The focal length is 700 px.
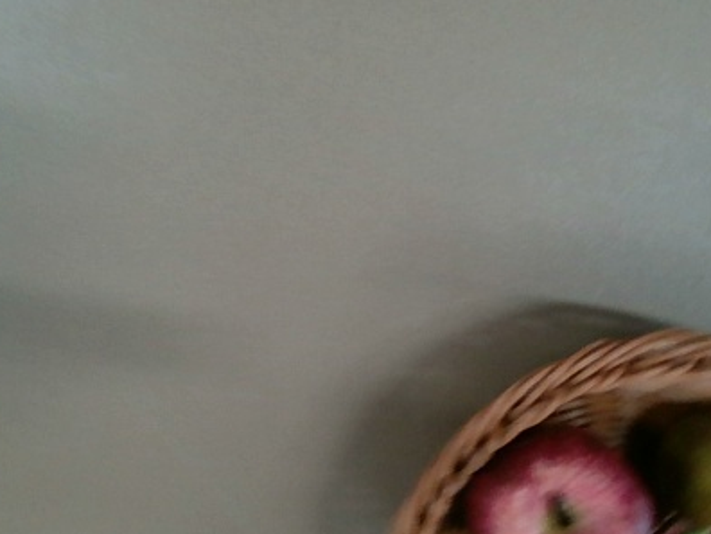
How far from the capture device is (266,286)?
1.082 ft

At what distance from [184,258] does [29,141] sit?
0.276 ft

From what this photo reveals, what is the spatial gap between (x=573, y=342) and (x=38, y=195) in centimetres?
26.2

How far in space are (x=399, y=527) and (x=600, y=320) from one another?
143 millimetres

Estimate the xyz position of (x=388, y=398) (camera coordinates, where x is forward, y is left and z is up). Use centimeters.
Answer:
(34.2, -1.6, -6.5)

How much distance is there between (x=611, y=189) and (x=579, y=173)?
0.02 m

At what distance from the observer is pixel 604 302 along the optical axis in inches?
13.39

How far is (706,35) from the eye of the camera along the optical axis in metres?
0.32

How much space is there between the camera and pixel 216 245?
12.81 inches

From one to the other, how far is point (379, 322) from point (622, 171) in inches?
5.27

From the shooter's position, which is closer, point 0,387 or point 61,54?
point 61,54

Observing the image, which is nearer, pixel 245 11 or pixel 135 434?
pixel 245 11

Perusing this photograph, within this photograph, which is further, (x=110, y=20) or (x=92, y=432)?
(x=92, y=432)

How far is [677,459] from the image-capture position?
31.4cm

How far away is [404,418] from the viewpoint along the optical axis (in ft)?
1.13

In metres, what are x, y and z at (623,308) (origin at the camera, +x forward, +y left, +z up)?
(0.341, -0.132, -0.021)

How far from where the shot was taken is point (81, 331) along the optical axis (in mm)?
328

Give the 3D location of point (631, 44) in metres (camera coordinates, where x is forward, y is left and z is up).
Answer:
(0.321, -0.124, 0.100)

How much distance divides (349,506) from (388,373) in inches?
2.93

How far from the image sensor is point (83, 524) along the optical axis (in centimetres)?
34.4

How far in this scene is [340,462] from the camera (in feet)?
1.14
